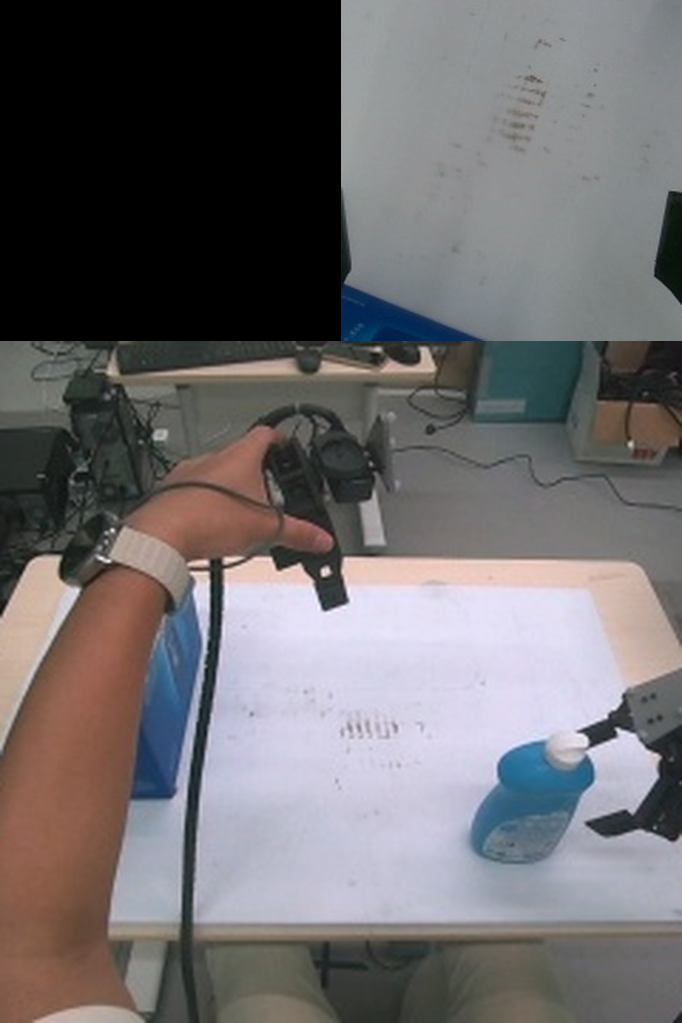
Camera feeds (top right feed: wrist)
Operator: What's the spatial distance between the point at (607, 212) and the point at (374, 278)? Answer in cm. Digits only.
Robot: 24
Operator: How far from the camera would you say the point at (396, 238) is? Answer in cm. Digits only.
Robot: 37
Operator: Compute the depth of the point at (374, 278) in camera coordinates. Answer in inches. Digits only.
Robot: 15
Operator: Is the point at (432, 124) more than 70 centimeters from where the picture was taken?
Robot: No.
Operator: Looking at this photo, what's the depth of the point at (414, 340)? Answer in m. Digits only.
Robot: 0.32
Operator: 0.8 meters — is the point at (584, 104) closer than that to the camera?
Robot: Yes.
